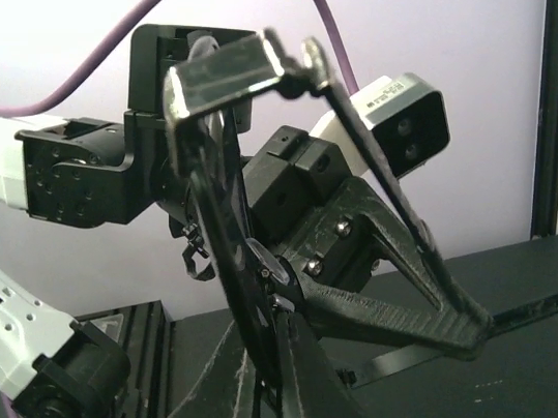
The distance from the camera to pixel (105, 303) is 68.4 centimeters.
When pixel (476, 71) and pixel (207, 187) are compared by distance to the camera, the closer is pixel (207, 187).
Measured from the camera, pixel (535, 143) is 76.5 centimeters away.
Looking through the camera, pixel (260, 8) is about 58.8 centimeters away.
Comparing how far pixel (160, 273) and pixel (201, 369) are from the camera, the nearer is pixel (201, 369).
